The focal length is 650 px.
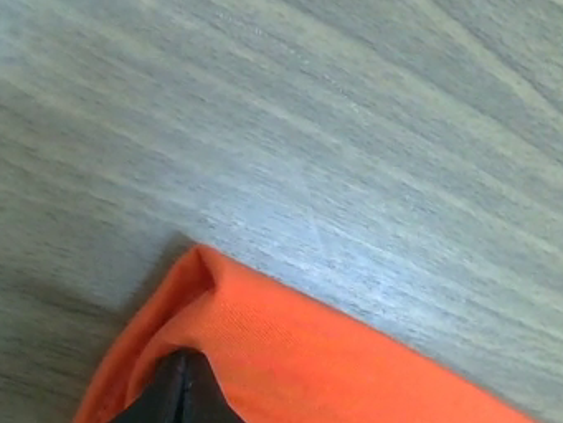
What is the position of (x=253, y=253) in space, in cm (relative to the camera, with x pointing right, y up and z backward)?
(-0.7, -1.0, -15.4)

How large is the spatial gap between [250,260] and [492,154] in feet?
0.234

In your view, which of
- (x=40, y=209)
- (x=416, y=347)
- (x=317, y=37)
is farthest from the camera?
(x=416, y=347)

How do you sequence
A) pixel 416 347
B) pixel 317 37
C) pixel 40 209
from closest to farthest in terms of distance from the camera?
1. pixel 40 209
2. pixel 317 37
3. pixel 416 347

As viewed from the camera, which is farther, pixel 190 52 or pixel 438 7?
pixel 438 7

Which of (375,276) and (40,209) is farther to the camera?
(375,276)

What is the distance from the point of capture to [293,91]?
6.03 inches

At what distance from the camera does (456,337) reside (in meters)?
0.181

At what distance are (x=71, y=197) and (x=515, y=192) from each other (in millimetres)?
117

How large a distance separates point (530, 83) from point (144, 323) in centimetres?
11.7

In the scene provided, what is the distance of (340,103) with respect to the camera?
0.158m

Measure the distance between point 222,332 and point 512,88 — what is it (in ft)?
0.321

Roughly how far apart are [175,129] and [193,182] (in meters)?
0.012

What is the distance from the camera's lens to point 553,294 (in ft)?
0.632

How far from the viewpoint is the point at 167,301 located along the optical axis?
0.146 metres

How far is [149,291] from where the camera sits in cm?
14.5

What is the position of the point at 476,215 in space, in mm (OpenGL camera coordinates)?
(51, -2, -178)

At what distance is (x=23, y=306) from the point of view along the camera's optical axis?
134mm

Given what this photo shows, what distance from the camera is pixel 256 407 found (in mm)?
157

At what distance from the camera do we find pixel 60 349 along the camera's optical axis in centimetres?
13.8

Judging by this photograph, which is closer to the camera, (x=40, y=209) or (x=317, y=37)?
(x=40, y=209)

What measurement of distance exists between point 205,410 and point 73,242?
0.179 feet

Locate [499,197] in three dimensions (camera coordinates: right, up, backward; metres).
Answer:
(0.058, 0.003, -0.180)
